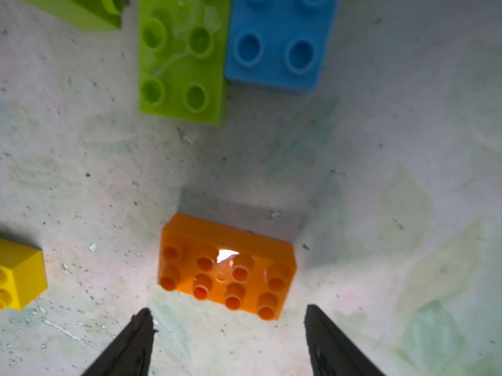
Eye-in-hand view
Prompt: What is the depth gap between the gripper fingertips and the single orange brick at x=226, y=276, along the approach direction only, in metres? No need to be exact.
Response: 0.01 m

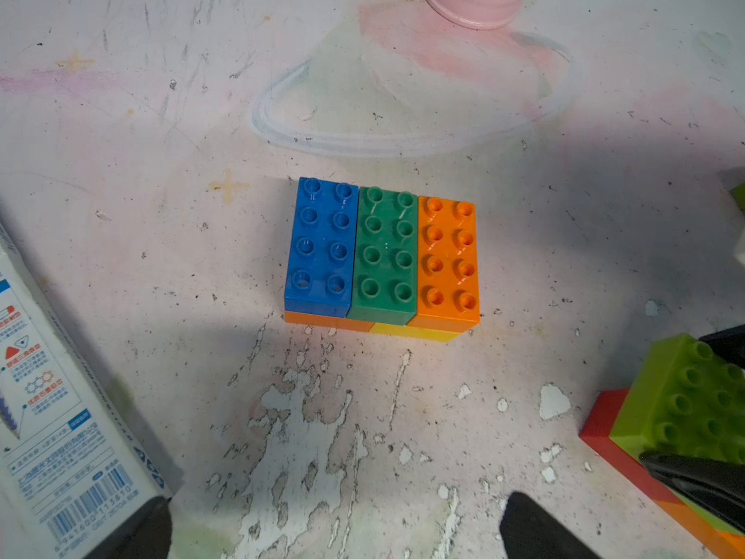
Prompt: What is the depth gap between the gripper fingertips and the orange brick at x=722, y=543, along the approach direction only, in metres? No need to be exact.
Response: 0.04 m

